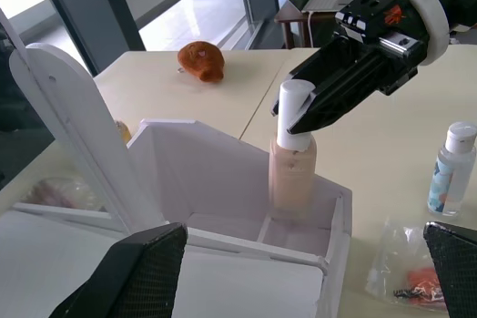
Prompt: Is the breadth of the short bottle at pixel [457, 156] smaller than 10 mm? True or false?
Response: False

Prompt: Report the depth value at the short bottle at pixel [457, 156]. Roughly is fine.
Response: 31 cm

